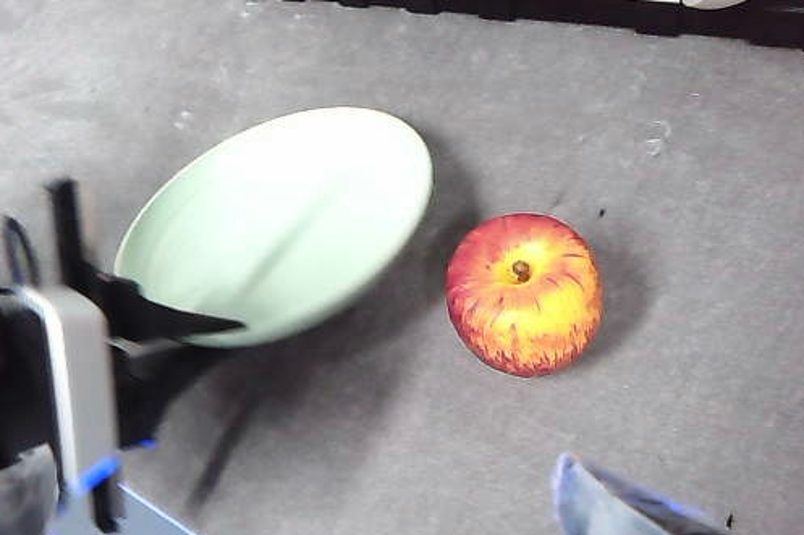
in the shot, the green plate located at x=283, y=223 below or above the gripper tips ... above
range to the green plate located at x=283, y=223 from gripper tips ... 13.0 inches
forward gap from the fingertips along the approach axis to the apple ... 7.4 inches
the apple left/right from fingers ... right by 3.7 inches
